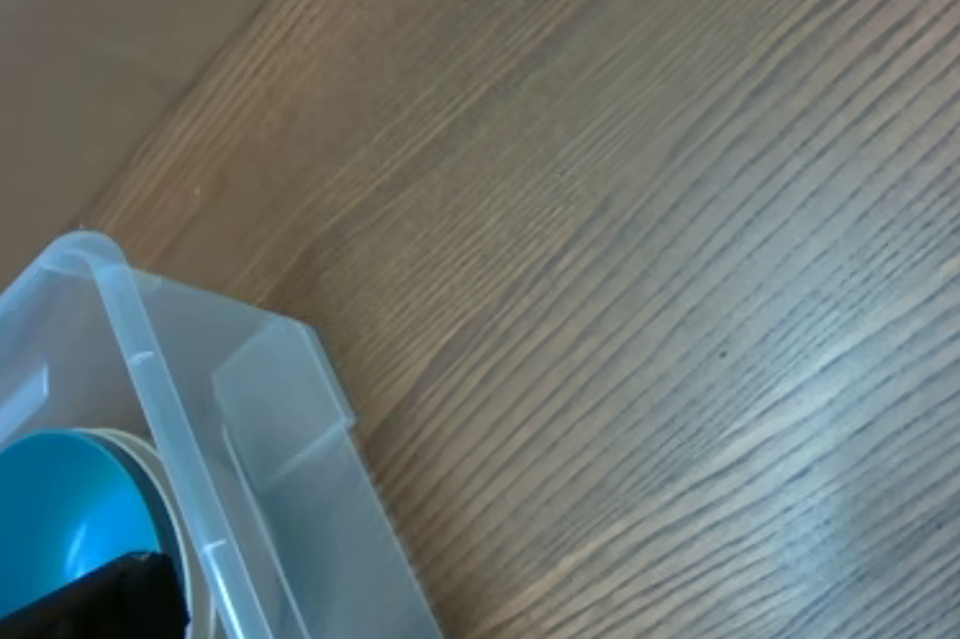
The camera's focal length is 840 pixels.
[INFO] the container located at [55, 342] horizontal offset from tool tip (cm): 24.3 left
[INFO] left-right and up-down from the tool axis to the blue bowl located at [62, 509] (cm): 26.5 left; 21.0 down
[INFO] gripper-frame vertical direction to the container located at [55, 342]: down
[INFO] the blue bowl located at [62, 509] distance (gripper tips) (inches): 17.1
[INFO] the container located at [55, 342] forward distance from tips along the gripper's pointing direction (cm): 27.4
